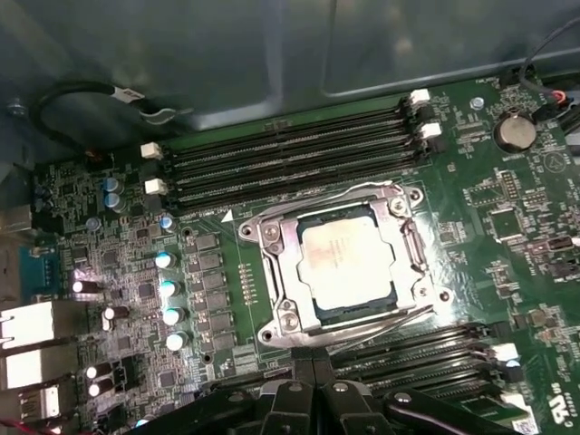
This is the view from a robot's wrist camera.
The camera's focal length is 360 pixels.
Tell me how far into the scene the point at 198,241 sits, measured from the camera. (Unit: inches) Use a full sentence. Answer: Relative to the camera, the point at 198,241 sits at a depth of 7.5in.
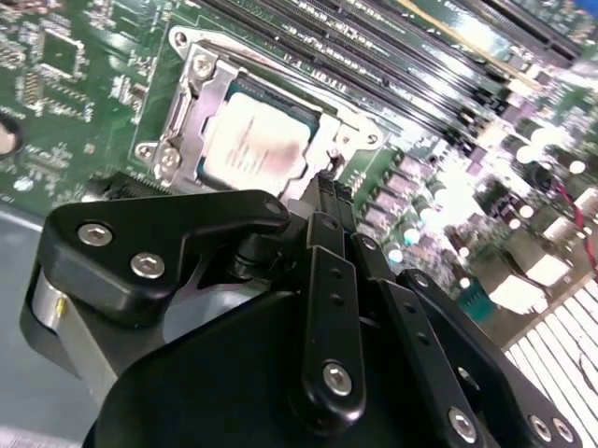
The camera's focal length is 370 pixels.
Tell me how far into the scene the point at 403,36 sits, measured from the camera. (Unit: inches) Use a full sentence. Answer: Relative to the camera, the point at 403,36 sits at a depth of 5.9in.
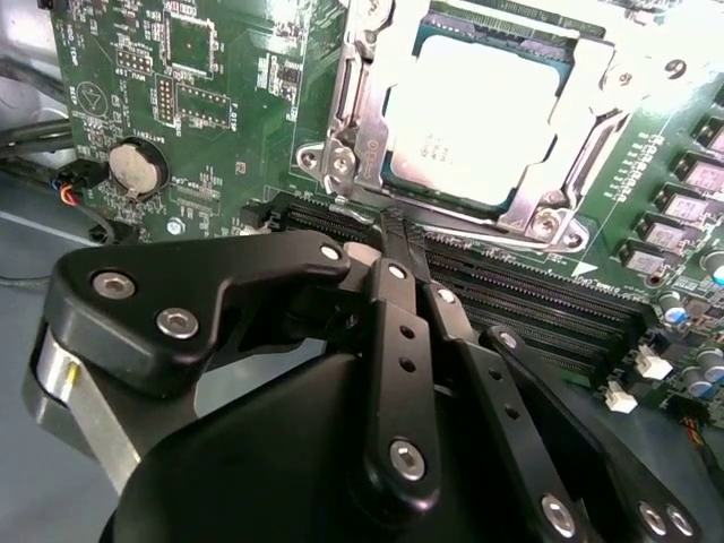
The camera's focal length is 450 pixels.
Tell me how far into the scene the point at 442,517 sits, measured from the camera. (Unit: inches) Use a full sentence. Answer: Relative to the camera, the point at 442,517 sits at a depth of 2.5in.
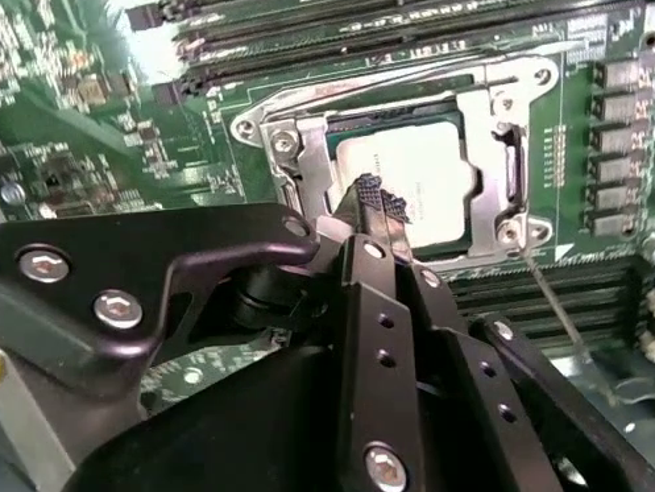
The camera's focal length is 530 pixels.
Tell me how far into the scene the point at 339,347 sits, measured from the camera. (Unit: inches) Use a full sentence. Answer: Relative to the camera, the point at 339,347 sits at a depth of 3.3in.
